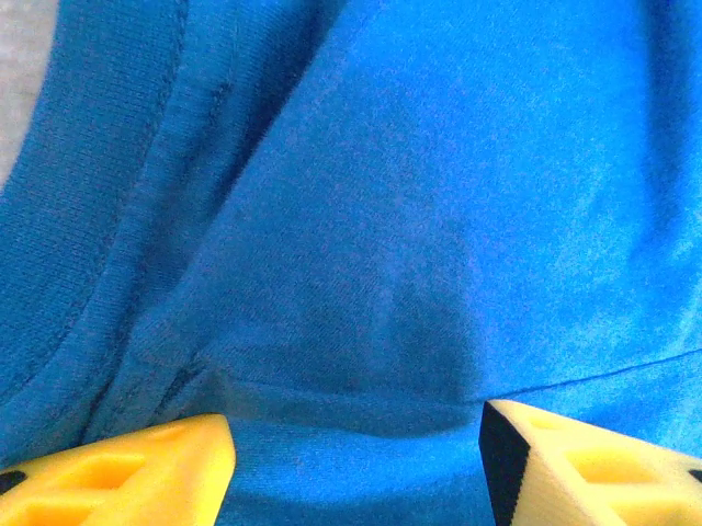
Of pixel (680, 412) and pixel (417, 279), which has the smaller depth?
pixel (417, 279)

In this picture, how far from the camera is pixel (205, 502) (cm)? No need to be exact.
approx. 8 centimeters

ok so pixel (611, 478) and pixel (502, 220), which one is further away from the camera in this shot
pixel (502, 220)

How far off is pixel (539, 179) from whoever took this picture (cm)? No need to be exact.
approx. 10 centimeters

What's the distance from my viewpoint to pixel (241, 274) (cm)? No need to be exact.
approx. 8 centimeters

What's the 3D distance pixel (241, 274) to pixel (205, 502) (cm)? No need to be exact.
approx. 5 centimeters

